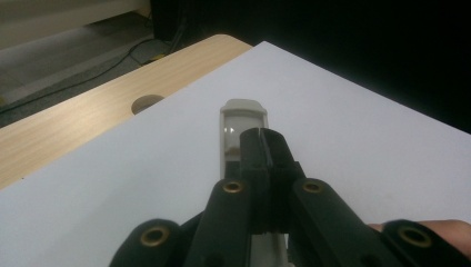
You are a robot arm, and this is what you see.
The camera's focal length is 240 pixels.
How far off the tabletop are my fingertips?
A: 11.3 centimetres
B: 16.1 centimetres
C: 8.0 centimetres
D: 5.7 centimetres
B
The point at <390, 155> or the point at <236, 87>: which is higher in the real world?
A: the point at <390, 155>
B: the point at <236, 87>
A
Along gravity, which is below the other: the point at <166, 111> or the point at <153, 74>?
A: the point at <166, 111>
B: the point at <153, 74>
B
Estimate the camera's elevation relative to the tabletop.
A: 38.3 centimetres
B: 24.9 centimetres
B
